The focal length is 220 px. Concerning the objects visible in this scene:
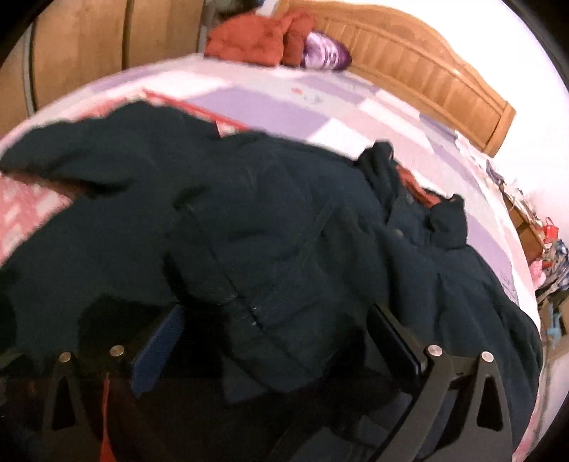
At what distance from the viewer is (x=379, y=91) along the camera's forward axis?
1.156m

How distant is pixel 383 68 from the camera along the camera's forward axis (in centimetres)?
113.2

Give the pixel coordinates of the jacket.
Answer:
(284,220)

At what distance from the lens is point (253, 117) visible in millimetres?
388

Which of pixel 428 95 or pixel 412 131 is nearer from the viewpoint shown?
pixel 412 131

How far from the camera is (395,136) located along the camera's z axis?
1.872 feet

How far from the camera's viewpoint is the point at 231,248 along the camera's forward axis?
0.399 feet

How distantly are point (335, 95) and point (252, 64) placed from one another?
1.462ft

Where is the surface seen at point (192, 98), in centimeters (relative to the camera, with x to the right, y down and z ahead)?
(-20.6, -33.0, 40.7)

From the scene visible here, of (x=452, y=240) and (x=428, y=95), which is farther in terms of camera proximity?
(x=428, y=95)

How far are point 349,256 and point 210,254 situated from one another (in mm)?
85

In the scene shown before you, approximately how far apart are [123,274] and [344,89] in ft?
3.658

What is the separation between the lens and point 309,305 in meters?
0.118

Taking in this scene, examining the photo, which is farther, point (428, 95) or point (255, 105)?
point (428, 95)

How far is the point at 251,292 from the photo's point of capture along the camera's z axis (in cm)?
11.4

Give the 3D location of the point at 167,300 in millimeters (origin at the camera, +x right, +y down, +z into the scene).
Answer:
(-64, 35, 109)

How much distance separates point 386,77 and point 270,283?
1797 millimetres

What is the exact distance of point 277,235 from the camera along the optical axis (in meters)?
0.131
